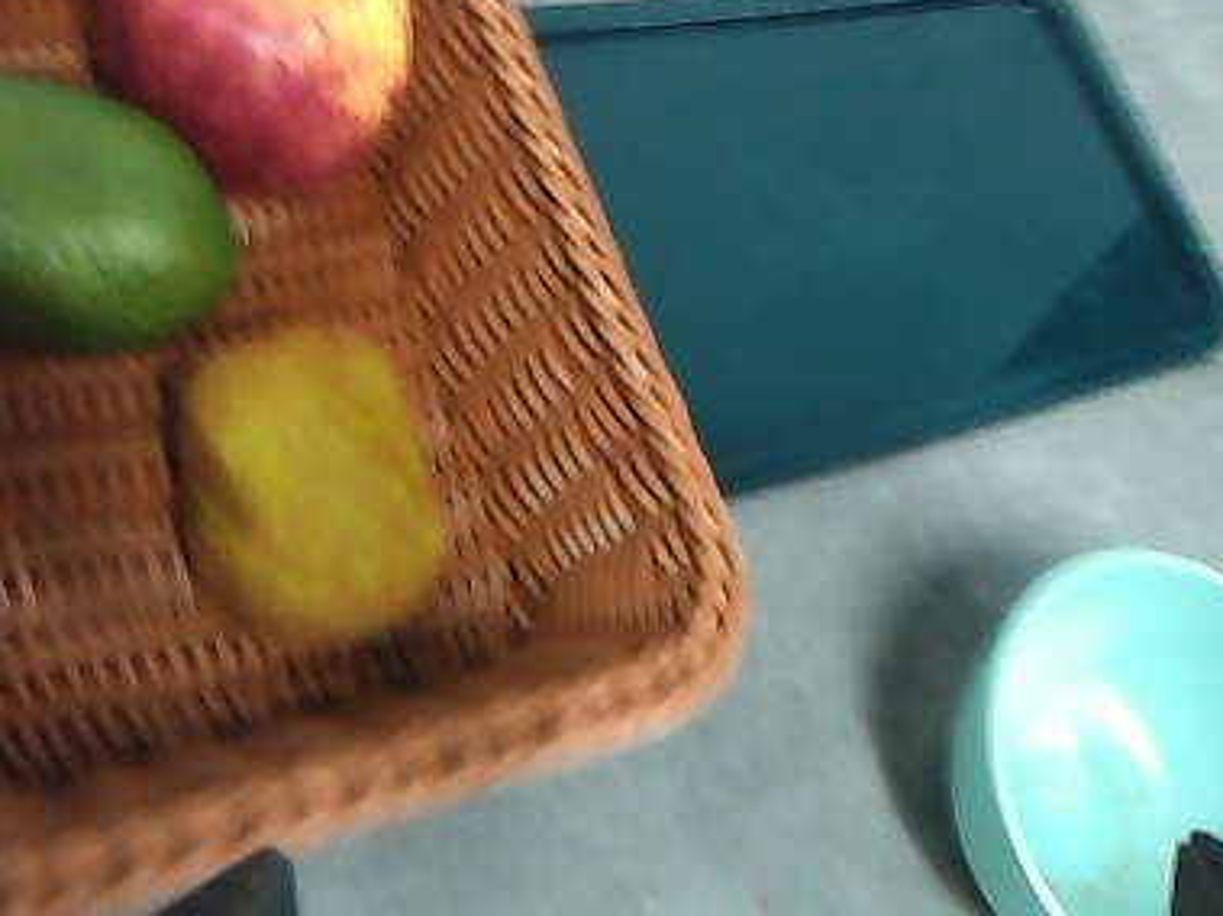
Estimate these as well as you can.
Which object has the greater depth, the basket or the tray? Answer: tray
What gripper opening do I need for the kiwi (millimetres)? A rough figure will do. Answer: 53
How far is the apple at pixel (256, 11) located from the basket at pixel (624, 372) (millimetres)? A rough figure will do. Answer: 112
